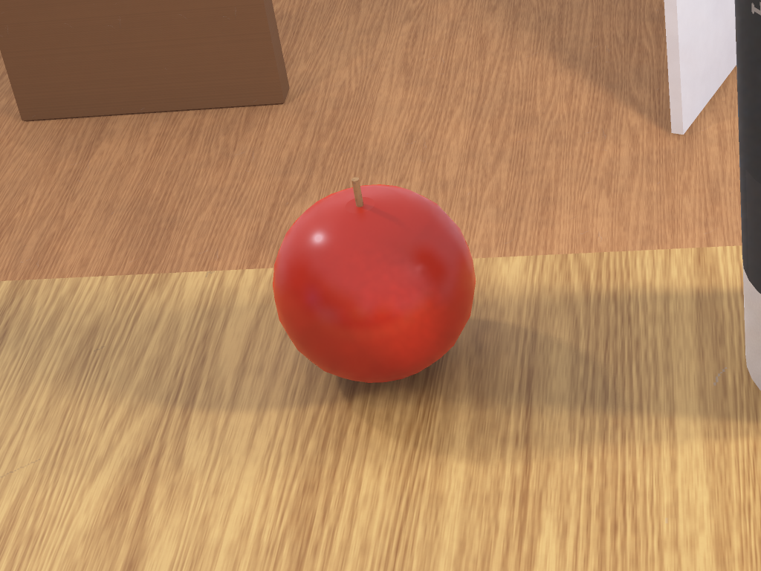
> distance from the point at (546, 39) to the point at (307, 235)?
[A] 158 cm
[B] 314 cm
A
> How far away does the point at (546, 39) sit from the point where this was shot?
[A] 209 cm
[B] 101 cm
A
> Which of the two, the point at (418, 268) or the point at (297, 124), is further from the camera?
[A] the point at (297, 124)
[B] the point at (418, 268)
A
